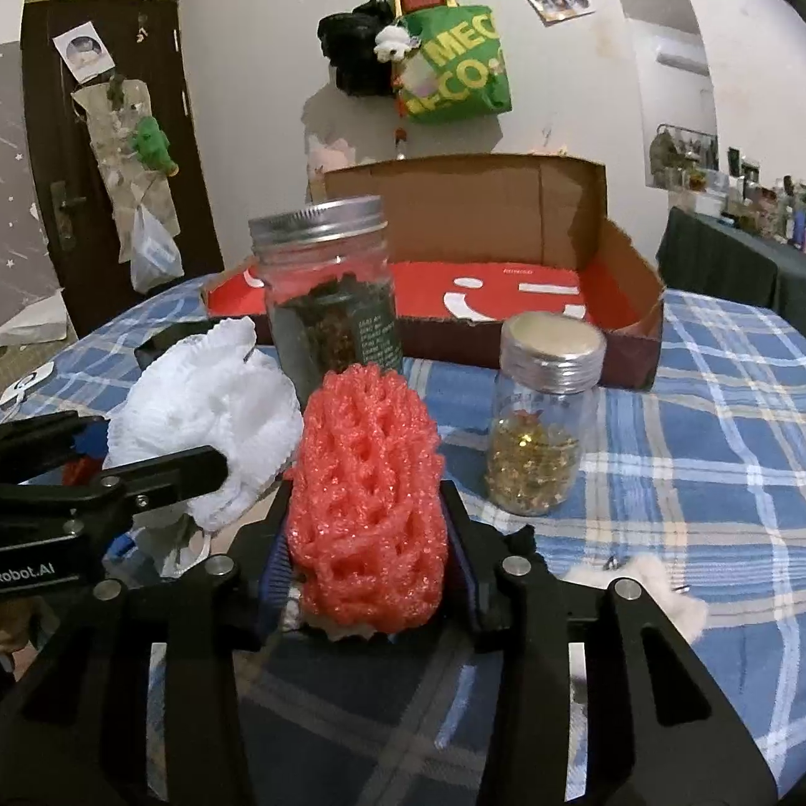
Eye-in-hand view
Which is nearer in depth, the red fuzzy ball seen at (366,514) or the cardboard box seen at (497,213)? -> red fuzzy ball
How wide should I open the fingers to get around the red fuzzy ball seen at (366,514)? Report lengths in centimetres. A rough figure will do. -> 4
